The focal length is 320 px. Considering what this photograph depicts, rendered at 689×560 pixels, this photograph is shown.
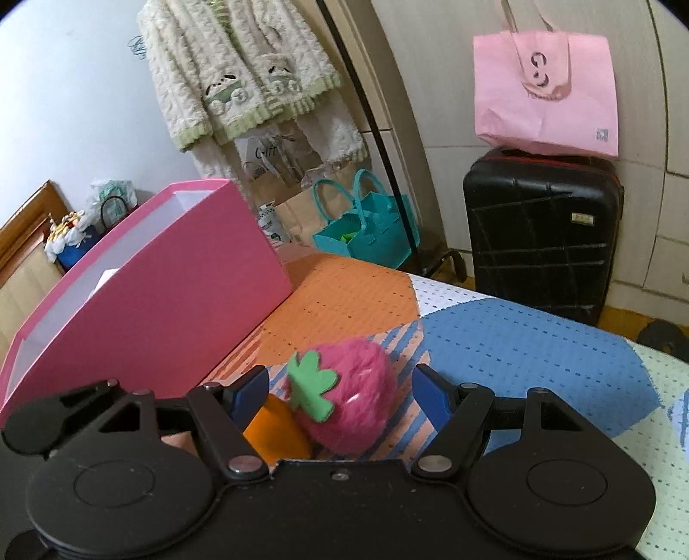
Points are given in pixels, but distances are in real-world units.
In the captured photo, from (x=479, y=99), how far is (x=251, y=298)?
0.633 m

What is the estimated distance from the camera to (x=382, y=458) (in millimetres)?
145

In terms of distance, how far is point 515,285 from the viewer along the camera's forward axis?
0.679 metres

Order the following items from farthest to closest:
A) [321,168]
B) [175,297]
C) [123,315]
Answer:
[321,168] → [175,297] → [123,315]

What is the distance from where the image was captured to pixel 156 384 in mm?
207

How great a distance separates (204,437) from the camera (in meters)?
0.066

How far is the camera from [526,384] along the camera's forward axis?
5.64 inches

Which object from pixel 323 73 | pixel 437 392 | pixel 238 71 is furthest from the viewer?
pixel 323 73

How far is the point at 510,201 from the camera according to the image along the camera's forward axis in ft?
1.869

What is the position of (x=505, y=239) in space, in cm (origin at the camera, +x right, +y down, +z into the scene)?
(36.5, -13.1, 63.3)

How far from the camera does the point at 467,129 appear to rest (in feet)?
2.357

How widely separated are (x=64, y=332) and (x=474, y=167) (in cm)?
74.4

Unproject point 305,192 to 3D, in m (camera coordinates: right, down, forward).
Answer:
(-0.115, -0.358, 1.034)

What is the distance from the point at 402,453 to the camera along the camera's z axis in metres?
0.143

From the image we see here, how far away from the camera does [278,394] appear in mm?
200

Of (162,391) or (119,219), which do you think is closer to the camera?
(162,391)

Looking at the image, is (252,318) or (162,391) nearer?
(162,391)

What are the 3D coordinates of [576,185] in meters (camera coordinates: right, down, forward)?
(0.450, -0.217, 0.458)

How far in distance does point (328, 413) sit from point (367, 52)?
43.10 inches

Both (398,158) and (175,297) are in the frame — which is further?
(398,158)

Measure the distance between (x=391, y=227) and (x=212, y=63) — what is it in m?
0.747

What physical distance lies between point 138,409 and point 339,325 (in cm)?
16.4

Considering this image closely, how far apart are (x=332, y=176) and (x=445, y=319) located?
97.4 centimetres
